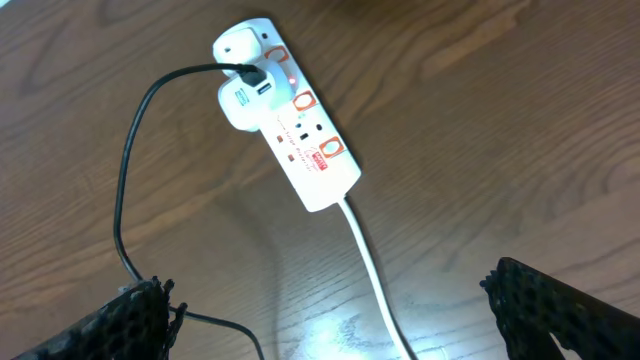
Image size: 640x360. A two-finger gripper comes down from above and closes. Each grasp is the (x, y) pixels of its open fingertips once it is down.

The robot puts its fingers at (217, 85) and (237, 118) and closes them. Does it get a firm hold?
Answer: No

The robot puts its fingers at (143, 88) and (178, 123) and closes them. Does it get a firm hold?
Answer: Yes

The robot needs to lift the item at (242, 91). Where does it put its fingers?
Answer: [[207, 62], [248, 141]]

